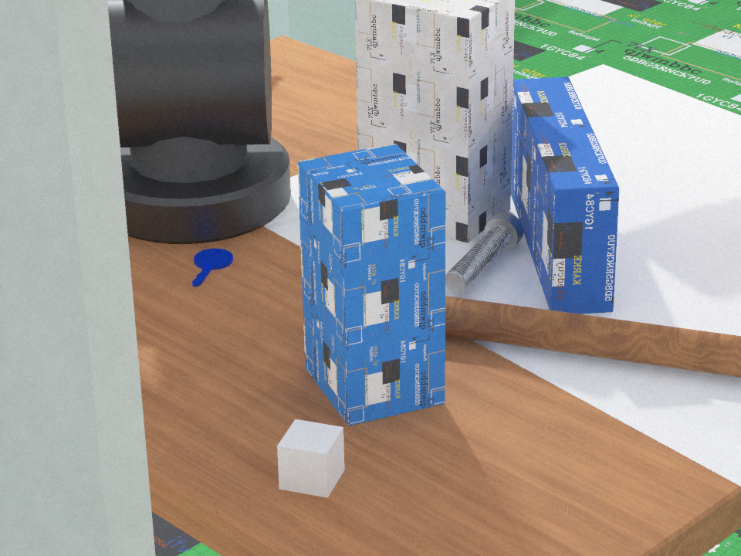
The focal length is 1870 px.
**Question:** Which one is farther, camera-wise: the box at (373, 282) or the spot at (664, 305)?
**Answer:** Farther: the spot at (664, 305)

**Question:** Looking at this photo, is the key at (211, 262) or the spot at (317, 186) farther from where the picture was taken?
**Answer:** The key at (211, 262) is more distant.

**Question:** the depth at the bolt at (485, 250)?
**Answer:** Close to 49.2 inches.

**Question:** Is the spot at (52, 69) farther from the camera than the spot at (727, 327), or is it the other way around?
**Answer:** The spot at (727, 327) is farther.

**Question:** Give the depth of the spot at (485, 56) relative to the camera.
**Answer:** I'd estimate 49.3 inches.

